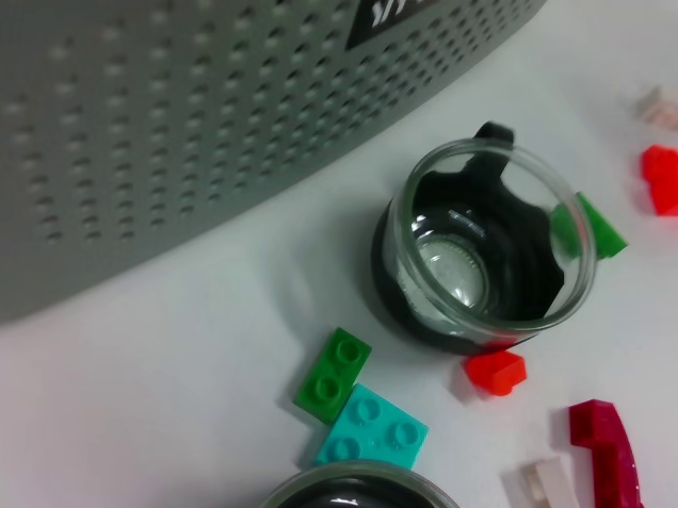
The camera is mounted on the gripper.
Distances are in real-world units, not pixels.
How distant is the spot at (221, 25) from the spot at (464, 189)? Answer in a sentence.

That's roughly 152 mm.

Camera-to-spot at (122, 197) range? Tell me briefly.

Roughly 179 mm from the viewpoint.

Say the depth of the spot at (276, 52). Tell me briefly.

Roughly 164 mm from the viewpoint.

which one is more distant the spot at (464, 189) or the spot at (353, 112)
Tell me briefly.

The spot at (464, 189), I'd say.

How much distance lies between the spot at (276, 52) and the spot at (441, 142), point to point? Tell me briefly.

Roughly 155 mm.

